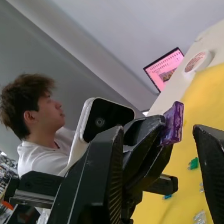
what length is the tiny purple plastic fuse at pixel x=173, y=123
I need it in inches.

Looks like 0.7 inches.

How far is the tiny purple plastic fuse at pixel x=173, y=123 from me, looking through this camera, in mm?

The depth is 106 millimetres.

